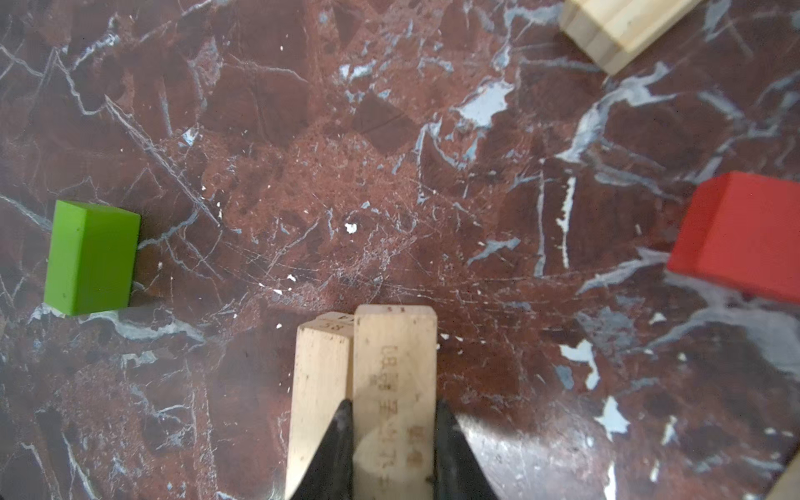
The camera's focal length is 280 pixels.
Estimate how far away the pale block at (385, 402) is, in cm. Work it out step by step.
Physical size ≈ 2.4 cm
Opposite edges: (353, 402), (435, 402)
Size in pixels = 435 - 353 = 82 px
Depth = focal length * physical size / size in pixels = 280 * 2.4 / 82 = 8.2 cm
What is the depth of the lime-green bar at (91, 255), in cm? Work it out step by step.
Physical size ≈ 6.3 cm
Opposite edges: (84, 313), (98, 205)
Size in pixels = sqrt((98 - 84)^2 + (313 - 205)^2) = 109 px
Depth = focal length * physical size / size in pixels = 280 * 6.3 / 109 = 16.2 cm
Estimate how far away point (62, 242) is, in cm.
16.8
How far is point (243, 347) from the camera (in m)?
0.161
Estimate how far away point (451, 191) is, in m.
0.124
